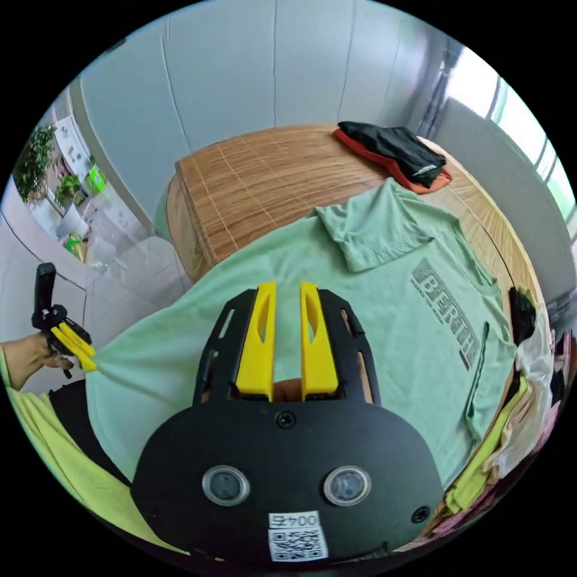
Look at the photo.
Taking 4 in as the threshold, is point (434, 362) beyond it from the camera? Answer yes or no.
yes
